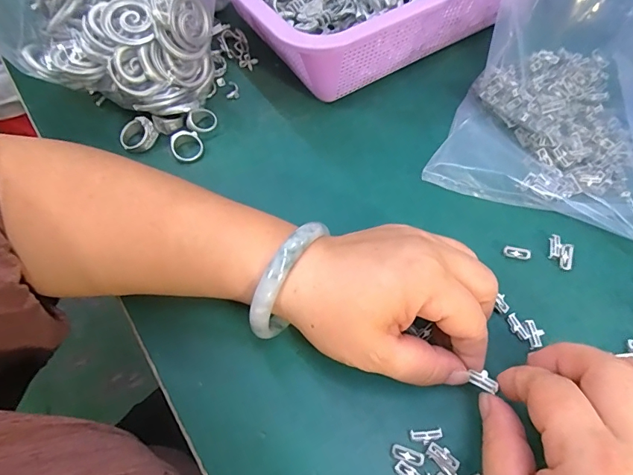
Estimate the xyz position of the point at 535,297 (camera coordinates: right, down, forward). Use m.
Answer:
(0.138, 0.038, 0.255)

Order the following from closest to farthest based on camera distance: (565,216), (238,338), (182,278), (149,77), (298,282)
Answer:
(298,282)
(182,278)
(238,338)
(565,216)
(149,77)

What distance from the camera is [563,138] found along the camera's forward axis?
0.294 m

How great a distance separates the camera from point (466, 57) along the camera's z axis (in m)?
0.367

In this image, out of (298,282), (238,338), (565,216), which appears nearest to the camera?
(298,282)

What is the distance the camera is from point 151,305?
26.5 cm

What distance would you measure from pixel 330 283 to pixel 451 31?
27.8cm

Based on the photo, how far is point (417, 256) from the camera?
190mm

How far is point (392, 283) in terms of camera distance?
0.185m

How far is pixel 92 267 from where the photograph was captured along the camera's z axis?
23.1cm

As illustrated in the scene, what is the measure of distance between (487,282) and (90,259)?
207 mm

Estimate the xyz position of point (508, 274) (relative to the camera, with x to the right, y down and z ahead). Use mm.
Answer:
(125, 24, 264)

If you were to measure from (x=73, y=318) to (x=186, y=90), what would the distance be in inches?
34.41

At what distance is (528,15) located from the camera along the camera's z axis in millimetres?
329

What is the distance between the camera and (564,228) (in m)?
0.278

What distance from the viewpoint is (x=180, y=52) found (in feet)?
1.016

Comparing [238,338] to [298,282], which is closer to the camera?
[298,282]

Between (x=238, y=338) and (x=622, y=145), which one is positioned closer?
(x=238, y=338)

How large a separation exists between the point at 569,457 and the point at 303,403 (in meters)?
0.132

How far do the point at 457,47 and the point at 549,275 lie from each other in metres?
0.233

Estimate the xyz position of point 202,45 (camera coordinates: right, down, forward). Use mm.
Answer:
(-86, -145, 316)

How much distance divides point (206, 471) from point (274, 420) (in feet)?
0.134

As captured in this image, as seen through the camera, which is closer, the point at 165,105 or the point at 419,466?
the point at 419,466
